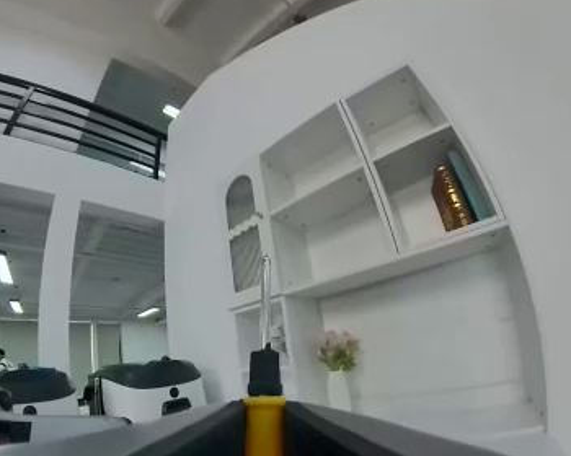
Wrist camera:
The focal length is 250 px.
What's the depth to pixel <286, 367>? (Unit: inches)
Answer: 29.3 in.
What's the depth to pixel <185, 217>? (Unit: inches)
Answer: 74.9 in.
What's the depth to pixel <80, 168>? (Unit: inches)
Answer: 68.6 in.
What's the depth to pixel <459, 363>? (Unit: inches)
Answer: 24.5 in.
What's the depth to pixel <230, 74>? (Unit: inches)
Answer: 81.3 in.
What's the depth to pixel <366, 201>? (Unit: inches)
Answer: 38.4 in.
